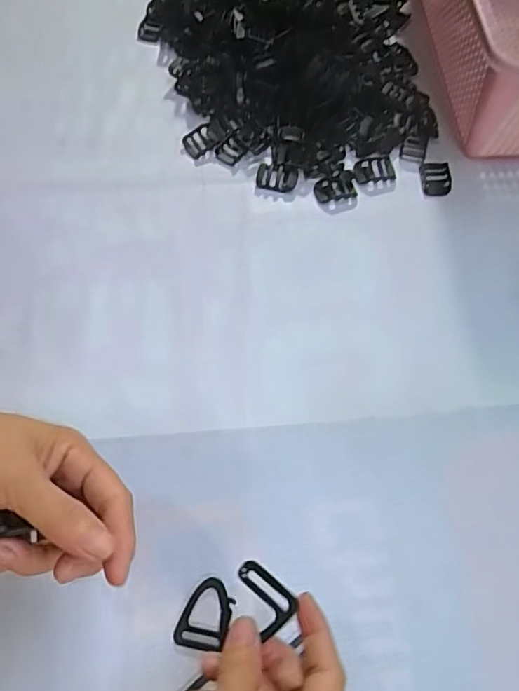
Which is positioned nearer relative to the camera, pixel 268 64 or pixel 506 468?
pixel 506 468

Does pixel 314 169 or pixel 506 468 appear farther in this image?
pixel 314 169

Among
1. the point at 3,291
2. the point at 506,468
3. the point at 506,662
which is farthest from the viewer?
the point at 3,291

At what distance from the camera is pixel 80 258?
0.470 metres

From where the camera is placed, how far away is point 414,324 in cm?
44.6

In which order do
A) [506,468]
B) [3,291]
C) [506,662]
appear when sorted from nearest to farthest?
1. [506,662]
2. [506,468]
3. [3,291]

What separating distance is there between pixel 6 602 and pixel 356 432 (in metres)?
0.271

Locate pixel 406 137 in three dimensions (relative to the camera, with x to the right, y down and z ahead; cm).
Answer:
(14.8, -21.0, 51.9)

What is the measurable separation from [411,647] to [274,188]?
0.392m

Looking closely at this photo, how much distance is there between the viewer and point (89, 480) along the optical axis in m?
0.257

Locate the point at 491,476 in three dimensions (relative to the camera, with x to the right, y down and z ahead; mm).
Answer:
(174, 98, 385)

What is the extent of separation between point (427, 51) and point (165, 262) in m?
0.401

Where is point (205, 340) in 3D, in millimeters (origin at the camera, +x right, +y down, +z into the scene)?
(-46, -4, 436)

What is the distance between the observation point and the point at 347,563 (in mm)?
361

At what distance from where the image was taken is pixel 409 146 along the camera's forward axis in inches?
20.38

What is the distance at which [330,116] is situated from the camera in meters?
0.514

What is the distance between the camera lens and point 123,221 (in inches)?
19.08

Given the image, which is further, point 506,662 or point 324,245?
point 324,245

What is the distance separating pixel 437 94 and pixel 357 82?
102 mm

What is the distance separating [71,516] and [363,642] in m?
0.227

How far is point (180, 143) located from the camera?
1.689 ft

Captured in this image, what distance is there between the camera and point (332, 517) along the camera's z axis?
0.372m

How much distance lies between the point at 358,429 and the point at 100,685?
0.244 m
